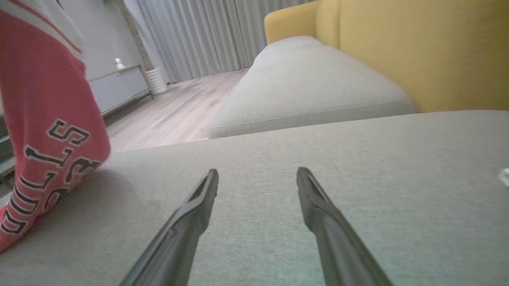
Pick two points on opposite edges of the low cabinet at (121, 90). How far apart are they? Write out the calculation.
Physical size ≈ 35.4 cm
Opposite edges: (114, 73), (126, 103)
Size in pixels = √((126 − 114)² + (103 − 73)²) = 32 px
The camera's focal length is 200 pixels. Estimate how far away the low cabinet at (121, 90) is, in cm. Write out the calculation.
Depth = focal length × physical size / size in pixels = 200 × 35.4 / 32 = 221.2 cm
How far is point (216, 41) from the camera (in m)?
3.272
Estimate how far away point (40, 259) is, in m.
0.204
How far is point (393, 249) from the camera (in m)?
0.140
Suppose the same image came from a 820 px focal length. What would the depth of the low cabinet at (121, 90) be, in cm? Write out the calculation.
Depth = focal length × physical size / size in pixels = 820 × 35.4 / 32 = 907.1 cm
